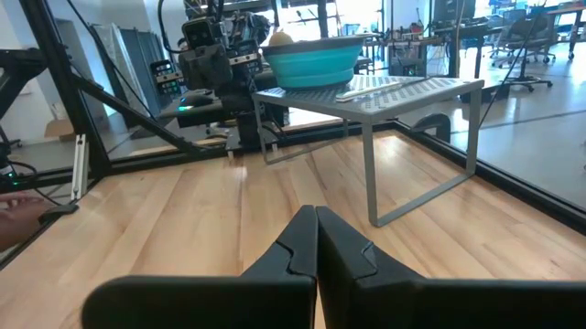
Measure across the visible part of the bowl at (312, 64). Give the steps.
Physical size: about 7.9 cm
Edges: (315, 40), (321, 87)
Size in the image = sqrt((321 - 315)^2 + (87 - 40)^2) = 47 px
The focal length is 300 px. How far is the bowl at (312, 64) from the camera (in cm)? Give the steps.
Depth = focal length * physical size / size in the image = 300 * 7.9 / 47 = 50.4 cm
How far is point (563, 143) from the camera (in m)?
2.550
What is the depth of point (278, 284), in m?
0.034
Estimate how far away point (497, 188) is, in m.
0.437
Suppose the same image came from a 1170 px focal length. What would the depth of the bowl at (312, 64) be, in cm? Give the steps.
Depth = focal length * physical size / size in the image = 1170 * 7.9 / 47 = 196.7 cm
